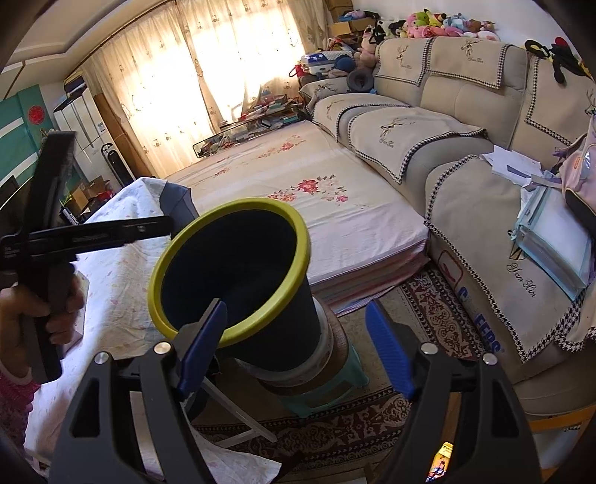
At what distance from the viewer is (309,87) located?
1698 millimetres

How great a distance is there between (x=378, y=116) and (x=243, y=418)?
1.385 m

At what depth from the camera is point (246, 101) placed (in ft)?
7.412

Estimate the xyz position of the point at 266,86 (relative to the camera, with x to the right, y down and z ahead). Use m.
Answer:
(-0.330, -1.842, 2.190)

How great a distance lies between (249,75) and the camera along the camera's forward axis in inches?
80.83

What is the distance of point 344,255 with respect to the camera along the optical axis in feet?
2.694

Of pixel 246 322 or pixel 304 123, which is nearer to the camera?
pixel 246 322

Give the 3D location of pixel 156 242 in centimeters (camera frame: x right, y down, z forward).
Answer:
(-27.0, -0.3, 38.6)

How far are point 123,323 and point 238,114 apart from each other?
9.060 feet

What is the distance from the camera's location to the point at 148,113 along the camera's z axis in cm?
198.9

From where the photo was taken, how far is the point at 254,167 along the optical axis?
5.308 feet

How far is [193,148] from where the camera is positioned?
7.793 ft

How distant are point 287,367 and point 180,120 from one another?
9.300ft

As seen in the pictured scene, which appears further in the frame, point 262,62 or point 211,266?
point 262,62

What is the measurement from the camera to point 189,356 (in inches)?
2.70

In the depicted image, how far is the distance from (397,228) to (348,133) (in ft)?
2.331

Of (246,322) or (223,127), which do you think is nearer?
(246,322)
